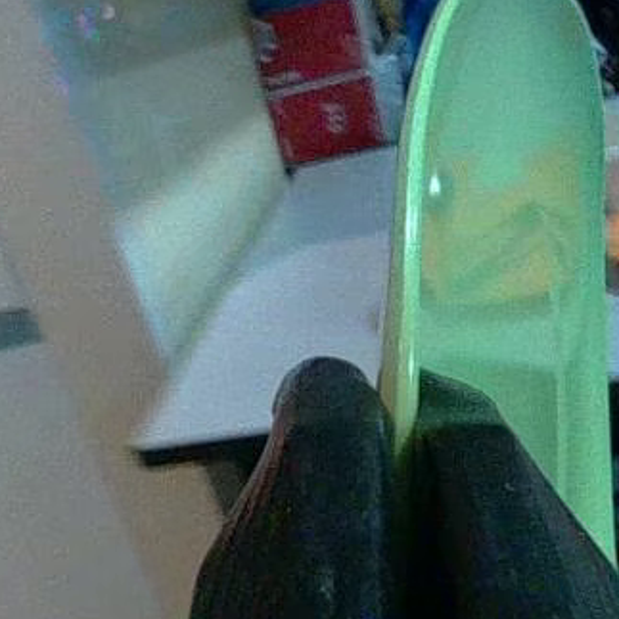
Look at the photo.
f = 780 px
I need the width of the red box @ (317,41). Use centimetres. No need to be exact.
approx. 9 cm
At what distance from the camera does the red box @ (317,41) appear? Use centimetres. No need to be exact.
approx. 101 cm
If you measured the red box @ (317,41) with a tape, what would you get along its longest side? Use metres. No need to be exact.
approx. 0.15 m
